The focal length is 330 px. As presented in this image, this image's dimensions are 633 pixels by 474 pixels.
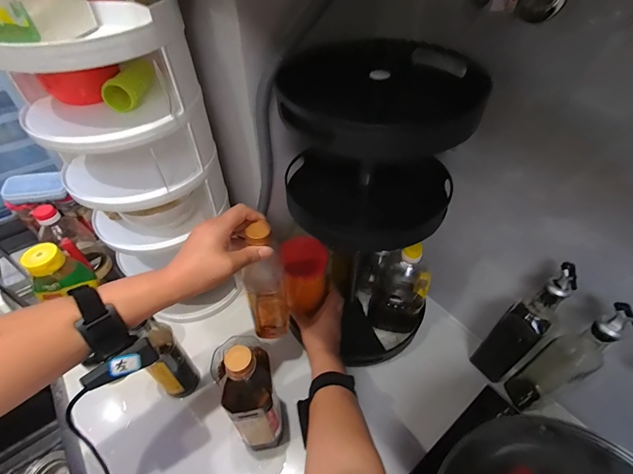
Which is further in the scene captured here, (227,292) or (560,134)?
(560,134)

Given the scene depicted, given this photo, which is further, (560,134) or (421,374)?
(560,134)

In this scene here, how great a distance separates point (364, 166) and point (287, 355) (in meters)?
0.417

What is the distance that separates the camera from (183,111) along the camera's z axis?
0.451 metres

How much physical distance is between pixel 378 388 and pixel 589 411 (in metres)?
0.376

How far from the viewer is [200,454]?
545 mm

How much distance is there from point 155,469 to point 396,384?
1.433ft

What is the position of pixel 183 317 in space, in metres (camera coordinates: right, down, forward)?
(-0.284, 0.174, 0.705)

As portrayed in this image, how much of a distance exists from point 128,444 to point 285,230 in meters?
0.453

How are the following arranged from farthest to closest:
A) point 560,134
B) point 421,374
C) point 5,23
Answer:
point 560,134 > point 421,374 > point 5,23

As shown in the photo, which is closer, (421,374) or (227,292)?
(421,374)

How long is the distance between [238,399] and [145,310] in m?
0.164

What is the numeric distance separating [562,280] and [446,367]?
281mm

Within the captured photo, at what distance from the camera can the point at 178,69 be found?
0.422m

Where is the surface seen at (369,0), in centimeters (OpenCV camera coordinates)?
(8.1, -36.2, 50.3)

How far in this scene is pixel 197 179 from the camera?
51.6 centimetres

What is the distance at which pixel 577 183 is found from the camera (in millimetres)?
759

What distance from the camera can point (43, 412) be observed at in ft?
2.433

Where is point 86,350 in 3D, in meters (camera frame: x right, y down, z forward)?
(-0.226, 0.111, 0.323)

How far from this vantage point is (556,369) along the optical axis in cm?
55.4

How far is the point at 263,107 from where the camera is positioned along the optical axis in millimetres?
468

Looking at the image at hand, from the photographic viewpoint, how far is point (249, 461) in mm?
539

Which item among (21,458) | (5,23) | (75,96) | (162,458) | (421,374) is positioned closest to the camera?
(5,23)
